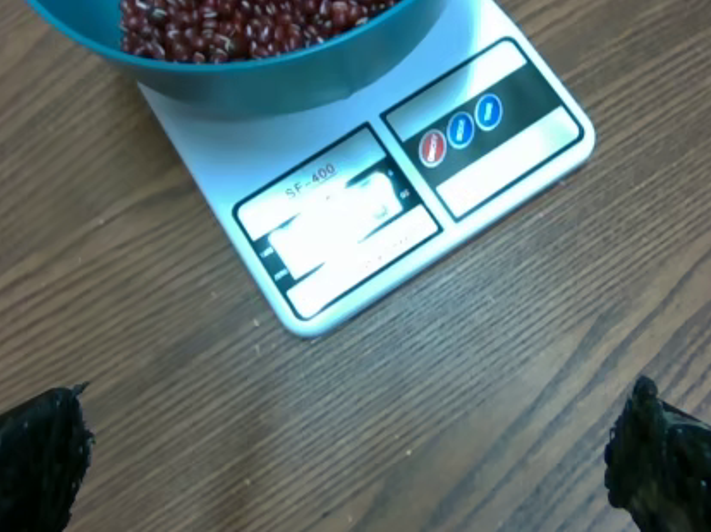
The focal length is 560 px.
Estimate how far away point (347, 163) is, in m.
0.23
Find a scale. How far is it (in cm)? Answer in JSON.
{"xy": [351, 186], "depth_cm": 23.0}
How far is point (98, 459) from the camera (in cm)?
22.3
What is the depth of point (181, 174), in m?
0.26
